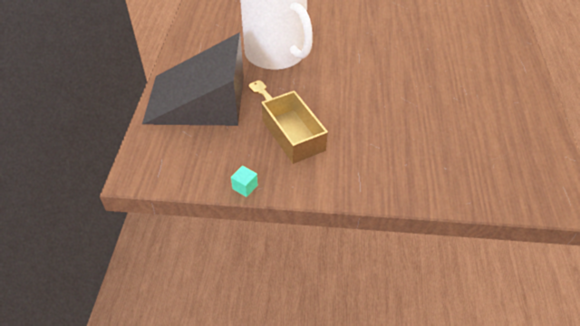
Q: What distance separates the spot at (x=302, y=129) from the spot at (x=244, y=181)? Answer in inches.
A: 4.6in
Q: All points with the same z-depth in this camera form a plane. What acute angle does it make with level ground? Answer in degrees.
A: 41°
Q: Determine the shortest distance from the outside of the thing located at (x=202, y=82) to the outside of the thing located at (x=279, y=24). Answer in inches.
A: 1.2in
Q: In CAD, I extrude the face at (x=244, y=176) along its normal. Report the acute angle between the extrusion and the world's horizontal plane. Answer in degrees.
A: 90°
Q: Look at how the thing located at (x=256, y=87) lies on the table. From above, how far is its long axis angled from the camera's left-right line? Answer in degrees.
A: 58°
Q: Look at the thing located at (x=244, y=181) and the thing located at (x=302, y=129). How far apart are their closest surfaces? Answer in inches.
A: 2.0in
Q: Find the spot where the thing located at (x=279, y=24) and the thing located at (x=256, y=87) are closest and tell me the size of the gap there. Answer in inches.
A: 1.2in
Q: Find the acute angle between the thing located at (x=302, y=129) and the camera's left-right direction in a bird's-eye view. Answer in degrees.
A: 62°
